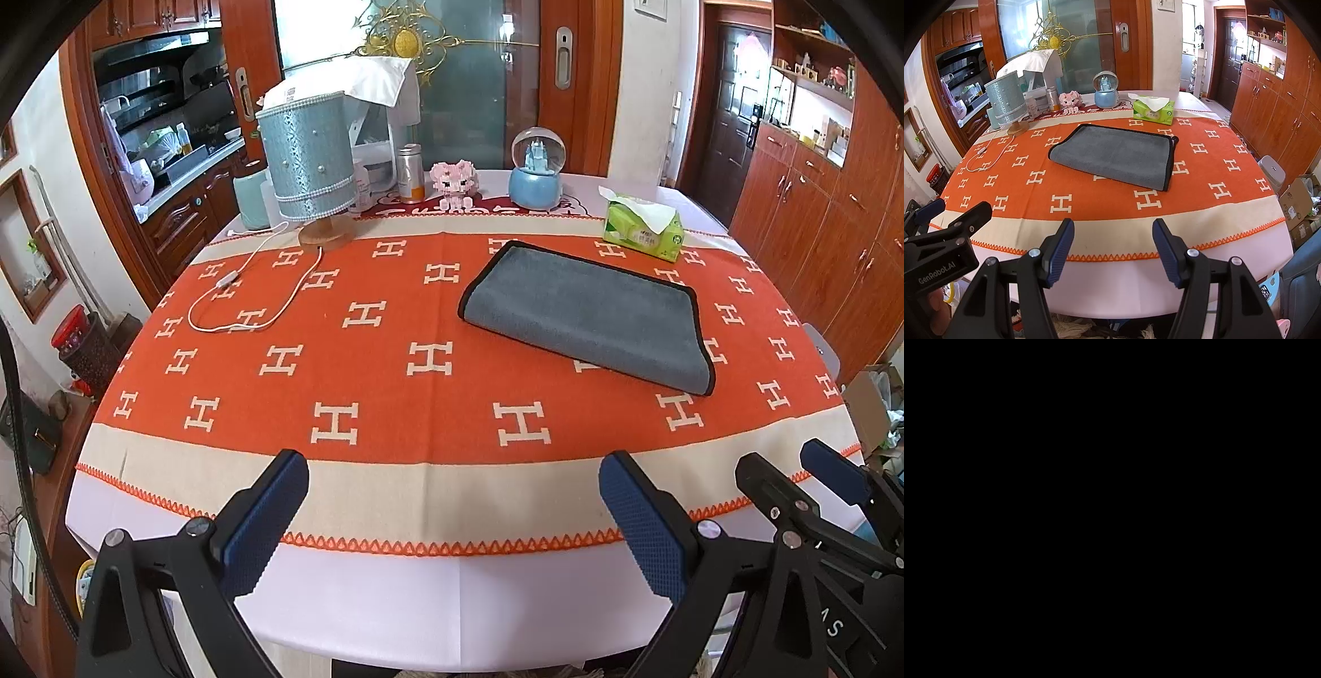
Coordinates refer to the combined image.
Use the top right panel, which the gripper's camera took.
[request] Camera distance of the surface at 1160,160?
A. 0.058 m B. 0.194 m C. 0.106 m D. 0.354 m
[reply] D. 0.354 m
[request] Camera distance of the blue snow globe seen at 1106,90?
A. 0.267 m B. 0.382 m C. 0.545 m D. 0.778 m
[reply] C. 0.545 m
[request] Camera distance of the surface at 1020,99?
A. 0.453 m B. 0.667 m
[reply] A. 0.453 m
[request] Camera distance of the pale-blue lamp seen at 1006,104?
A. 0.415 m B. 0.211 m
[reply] A. 0.415 m
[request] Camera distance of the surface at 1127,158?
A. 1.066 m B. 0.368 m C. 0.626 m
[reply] B. 0.368 m
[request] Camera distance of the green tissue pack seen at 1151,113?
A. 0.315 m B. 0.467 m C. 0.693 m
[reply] B. 0.467 m
